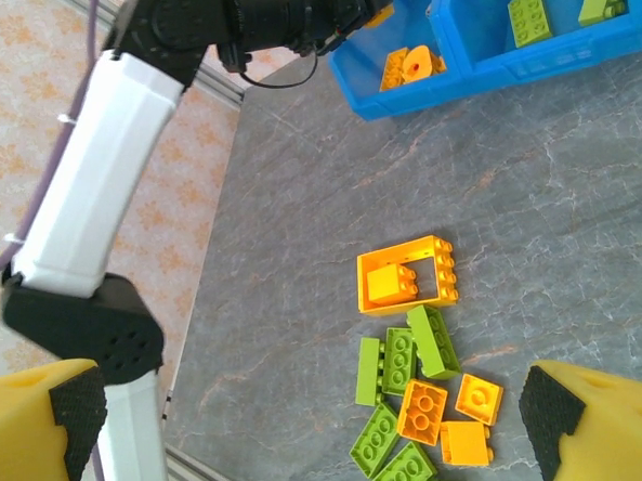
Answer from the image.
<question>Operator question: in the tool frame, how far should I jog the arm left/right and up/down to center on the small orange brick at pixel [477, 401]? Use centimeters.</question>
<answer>Shift 14.1 cm to the right and 22.1 cm down.</answer>
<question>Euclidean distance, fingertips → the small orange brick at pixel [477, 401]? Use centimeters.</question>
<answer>Around 32.0 cm, I'd say.</answer>
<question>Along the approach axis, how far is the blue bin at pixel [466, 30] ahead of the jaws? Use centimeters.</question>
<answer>Approximately 37.8 cm.</answer>
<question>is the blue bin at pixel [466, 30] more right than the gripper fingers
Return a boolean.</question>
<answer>True</answer>
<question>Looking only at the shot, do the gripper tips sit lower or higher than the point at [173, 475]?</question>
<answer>The gripper tips are higher in the shot.</answer>
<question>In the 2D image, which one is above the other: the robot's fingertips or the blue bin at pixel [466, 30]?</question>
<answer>In the 2D image, the blue bin at pixel [466, 30] is above the robot's fingertips.</answer>
